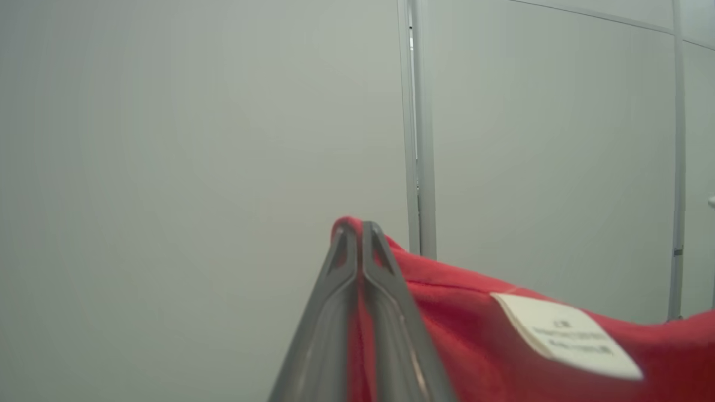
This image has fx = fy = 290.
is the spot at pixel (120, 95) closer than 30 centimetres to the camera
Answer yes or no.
no
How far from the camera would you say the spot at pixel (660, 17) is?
74 centimetres
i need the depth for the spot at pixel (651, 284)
78 centimetres
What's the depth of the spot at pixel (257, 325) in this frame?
52 centimetres
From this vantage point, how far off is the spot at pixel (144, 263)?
47 centimetres
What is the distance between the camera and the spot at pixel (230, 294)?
51 centimetres
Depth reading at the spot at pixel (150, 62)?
46 centimetres
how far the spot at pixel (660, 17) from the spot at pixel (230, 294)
125 centimetres
